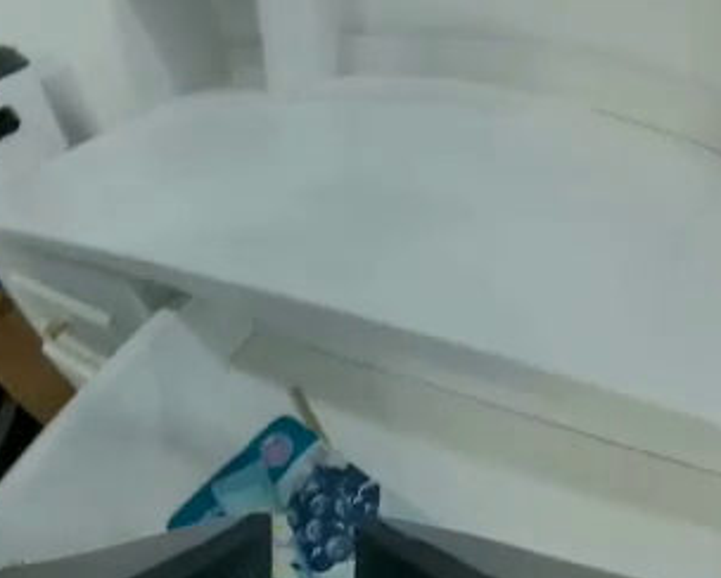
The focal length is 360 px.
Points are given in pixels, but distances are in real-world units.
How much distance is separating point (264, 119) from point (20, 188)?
12.73 inches

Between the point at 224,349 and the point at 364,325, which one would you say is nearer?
the point at 364,325

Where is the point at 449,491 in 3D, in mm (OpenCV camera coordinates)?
(60, 128, 206)

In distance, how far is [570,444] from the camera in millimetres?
230

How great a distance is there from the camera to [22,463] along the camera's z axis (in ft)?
0.412

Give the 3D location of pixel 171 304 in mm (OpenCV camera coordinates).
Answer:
(-128, 8, 223)

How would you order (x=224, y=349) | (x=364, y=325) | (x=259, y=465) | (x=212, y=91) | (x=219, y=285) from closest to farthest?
(x=364, y=325), (x=219, y=285), (x=259, y=465), (x=224, y=349), (x=212, y=91)

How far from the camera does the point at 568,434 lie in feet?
0.775

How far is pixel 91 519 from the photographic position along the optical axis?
0.507 ft

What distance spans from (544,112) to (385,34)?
31.5 centimetres

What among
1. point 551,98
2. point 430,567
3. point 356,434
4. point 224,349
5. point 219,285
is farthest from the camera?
point 551,98

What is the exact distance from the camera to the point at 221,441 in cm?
22.8

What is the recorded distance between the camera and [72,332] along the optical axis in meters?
0.334

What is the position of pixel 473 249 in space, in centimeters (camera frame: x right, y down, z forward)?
(5.5, -2.0, 17.7)

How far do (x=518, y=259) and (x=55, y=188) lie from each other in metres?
0.427

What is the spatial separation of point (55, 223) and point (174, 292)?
12.5cm

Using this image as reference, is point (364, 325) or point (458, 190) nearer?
point (364, 325)

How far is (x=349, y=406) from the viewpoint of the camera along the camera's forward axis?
25.5cm

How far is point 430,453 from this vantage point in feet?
0.746

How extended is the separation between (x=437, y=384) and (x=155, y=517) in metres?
0.225

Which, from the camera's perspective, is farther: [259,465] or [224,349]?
[224,349]

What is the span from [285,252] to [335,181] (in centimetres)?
8.9

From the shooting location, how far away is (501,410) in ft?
0.829
